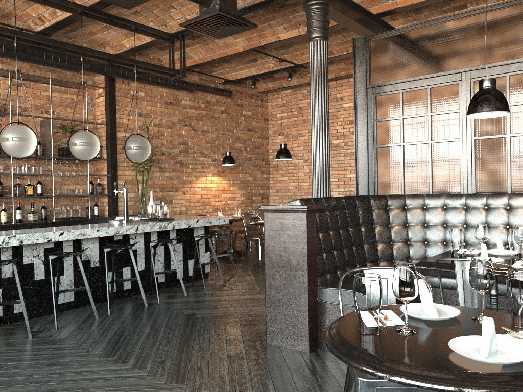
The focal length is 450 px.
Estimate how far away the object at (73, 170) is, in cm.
696.1
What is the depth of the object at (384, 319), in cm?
179.8
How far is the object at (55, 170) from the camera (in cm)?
690.3
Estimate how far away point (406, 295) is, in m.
1.597
